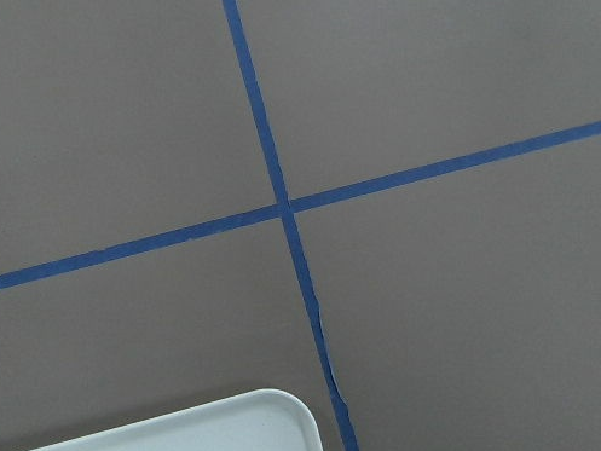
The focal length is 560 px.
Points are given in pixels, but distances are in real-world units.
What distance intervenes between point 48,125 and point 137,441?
233mm

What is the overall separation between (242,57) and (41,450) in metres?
0.309

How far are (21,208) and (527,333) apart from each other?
37.6cm

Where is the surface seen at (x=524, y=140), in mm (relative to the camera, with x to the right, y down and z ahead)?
(172, -65, 435)

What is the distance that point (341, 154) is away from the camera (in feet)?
1.383

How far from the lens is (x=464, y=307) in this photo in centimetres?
41.2

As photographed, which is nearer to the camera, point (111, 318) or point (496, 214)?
point (111, 318)

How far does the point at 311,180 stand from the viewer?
0.417 metres

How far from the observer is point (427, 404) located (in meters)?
0.399

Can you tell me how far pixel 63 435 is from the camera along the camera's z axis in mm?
377

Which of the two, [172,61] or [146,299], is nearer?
[146,299]

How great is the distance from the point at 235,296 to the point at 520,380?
0.214 metres

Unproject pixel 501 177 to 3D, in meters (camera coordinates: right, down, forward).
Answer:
(0.152, -0.037, 0.429)

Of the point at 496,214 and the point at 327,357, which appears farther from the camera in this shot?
the point at 496,214

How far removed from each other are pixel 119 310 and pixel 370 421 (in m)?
0.192

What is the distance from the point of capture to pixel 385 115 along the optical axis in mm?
429

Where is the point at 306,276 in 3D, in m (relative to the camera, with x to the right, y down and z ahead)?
(0.004, 0.037, 0.406)

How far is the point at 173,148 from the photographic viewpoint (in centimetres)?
41.2

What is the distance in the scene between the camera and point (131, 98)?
16.33 inches

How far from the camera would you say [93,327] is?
1.275 feet

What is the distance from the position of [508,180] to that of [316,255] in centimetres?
15.8
